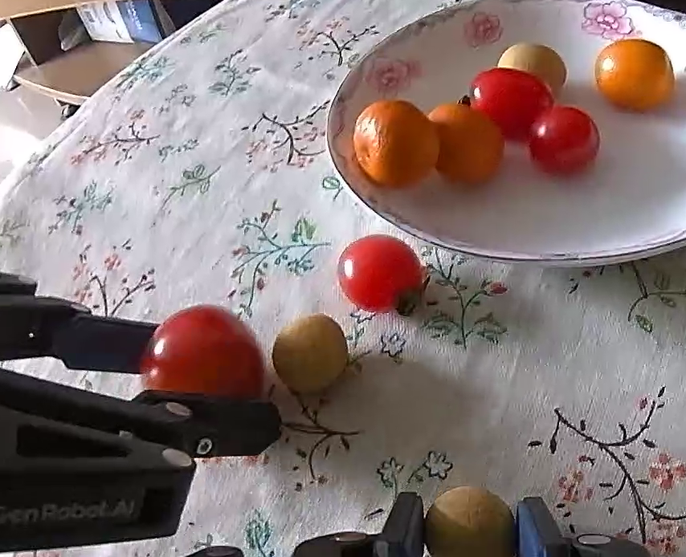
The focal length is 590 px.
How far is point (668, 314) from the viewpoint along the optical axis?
0.179m

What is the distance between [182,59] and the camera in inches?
14.98

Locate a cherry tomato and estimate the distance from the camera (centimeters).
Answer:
(379, 272), 20.2 centimeters

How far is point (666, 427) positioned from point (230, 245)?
0.187m

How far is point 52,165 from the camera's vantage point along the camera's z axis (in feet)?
1.112

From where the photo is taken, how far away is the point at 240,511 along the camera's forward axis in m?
0.184

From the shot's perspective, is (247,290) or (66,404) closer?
(66,404)

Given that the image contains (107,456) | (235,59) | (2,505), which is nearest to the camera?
(2,505)

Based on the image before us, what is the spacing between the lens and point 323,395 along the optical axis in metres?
0.202

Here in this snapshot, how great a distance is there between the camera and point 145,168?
309 millimetres

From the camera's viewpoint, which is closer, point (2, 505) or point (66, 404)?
point (2, 505)

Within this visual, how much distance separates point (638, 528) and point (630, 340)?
2.47 inches

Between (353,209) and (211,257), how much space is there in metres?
0.064

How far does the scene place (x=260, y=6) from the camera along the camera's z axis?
41.0 cm

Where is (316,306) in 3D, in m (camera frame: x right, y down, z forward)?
(-0.010, 0.010, 0.225)

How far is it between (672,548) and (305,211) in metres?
0.193

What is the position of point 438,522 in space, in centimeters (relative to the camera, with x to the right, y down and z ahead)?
(2.1, 5.6, 12.8)

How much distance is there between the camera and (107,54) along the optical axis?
800 mm

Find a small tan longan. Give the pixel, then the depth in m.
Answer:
(470, 533), 0.124 m
